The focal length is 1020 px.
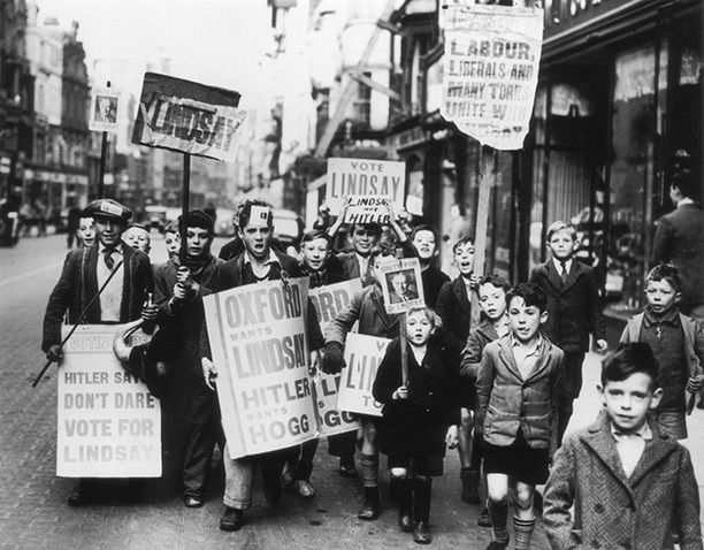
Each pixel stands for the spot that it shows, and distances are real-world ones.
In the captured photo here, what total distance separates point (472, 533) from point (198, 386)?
6.69 ft

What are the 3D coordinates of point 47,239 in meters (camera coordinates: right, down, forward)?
(-14.10, -1.63, 47.47)

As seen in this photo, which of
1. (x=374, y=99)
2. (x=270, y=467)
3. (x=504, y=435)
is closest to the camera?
(x=504, y=435)

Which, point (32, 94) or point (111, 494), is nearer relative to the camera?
point (111, 494)

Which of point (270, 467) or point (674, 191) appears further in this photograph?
point (674, 191)

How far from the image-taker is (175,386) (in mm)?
6961

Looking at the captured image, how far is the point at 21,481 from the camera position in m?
7.16

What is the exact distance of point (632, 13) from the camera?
501 inches

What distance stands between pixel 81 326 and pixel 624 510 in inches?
166

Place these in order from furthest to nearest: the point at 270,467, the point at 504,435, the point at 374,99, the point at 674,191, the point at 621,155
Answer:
the point at 374,99
the point at 621,155
the point at 674,191
the point at 270,467
the point at 504,435

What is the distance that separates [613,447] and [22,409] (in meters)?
7.31

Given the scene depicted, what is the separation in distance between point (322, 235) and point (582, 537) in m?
4.83

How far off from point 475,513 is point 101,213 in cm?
323

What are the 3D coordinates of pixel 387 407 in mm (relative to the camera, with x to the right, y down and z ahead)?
(215, 815, 6285)

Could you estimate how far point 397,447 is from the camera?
623 centimetres

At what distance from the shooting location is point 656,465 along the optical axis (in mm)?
3578

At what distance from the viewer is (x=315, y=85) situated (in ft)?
193

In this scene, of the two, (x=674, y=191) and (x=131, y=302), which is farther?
(x=674, y=191)

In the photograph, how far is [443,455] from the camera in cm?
623

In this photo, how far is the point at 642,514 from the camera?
3.58 meters

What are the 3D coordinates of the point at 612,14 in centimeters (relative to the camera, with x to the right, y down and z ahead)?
(338, -338, 1330)

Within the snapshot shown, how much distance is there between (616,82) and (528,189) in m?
3.53

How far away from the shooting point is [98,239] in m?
7.04
